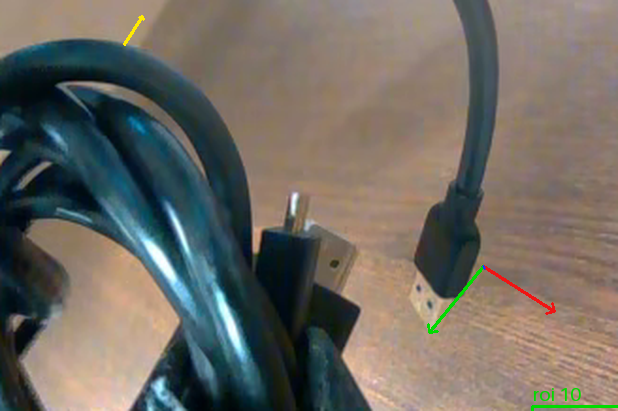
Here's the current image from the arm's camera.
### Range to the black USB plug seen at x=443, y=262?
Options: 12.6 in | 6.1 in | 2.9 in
6.1 in

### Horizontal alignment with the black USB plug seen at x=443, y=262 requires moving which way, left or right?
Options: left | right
right

